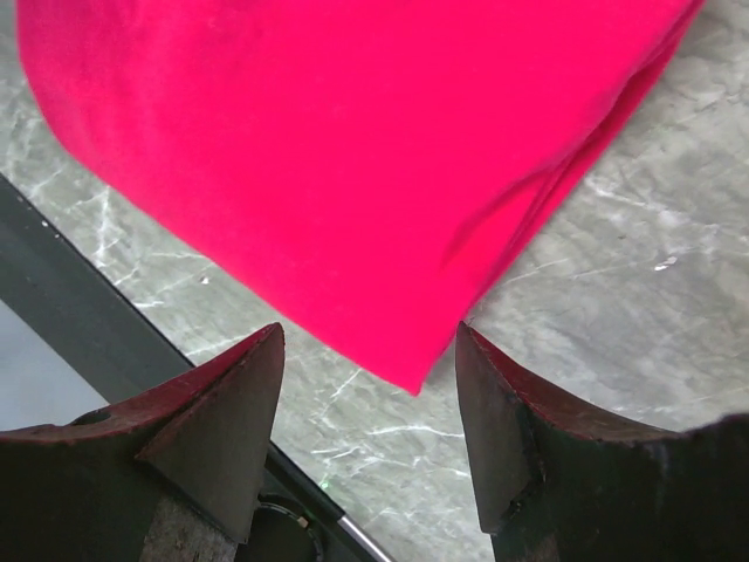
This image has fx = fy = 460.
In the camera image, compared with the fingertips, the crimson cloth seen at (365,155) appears higher.
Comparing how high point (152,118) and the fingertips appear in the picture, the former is higher.
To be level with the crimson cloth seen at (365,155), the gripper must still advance 0.097 m.
